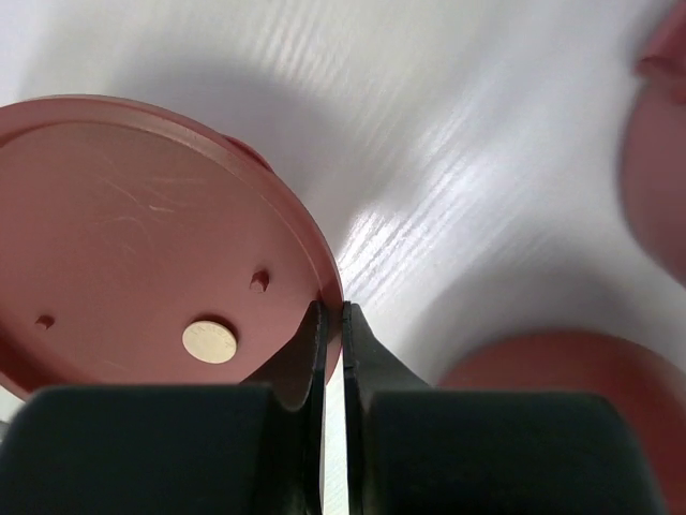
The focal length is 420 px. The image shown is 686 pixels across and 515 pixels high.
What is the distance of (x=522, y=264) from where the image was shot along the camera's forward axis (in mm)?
184

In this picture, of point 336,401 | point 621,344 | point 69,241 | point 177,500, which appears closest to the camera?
point 177,500

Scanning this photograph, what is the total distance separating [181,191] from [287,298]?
0.160 ft

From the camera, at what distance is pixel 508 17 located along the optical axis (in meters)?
0.140

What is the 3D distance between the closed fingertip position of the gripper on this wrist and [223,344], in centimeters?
4.5

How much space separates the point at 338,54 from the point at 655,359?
0.182 metres

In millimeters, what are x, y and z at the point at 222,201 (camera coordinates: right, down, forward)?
(-36, -18, 124)

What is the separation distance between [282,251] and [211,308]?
36mm

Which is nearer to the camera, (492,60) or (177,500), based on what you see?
(177,500)

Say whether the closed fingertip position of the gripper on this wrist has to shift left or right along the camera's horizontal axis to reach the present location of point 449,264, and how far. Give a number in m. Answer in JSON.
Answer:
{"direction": "right", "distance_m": 0.049}

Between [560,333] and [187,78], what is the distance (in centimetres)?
19.4

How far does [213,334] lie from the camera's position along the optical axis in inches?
5.97

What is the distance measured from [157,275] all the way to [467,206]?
123mm

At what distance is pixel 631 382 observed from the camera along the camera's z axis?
0.519 ft

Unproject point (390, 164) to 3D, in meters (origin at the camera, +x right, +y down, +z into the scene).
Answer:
(0.019, -0.039, 0.168)

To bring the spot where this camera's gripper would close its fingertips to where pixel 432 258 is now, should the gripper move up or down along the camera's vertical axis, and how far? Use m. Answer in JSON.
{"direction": "up", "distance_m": 0.021}

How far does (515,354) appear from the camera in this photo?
0.191 metres

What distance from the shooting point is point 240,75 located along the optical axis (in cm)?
15.7

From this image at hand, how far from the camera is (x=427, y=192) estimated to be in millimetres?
173

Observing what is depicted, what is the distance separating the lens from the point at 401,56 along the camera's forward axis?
14.9cm

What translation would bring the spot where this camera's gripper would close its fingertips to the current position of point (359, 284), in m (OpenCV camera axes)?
(0.009, -0.008, 0.048)

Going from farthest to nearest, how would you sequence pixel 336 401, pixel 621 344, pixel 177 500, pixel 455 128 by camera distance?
pixel 621 344, pixel 455 128, pixel 336 401, pixel 177 500

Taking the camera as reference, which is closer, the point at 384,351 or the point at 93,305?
the point at 384,351

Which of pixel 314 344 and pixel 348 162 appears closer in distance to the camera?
pixel 314 344

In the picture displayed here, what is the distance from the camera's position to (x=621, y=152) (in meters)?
0.157

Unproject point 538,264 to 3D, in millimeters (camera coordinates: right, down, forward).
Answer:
(86, 1, 184)

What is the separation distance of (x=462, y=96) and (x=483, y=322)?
0.105 meters
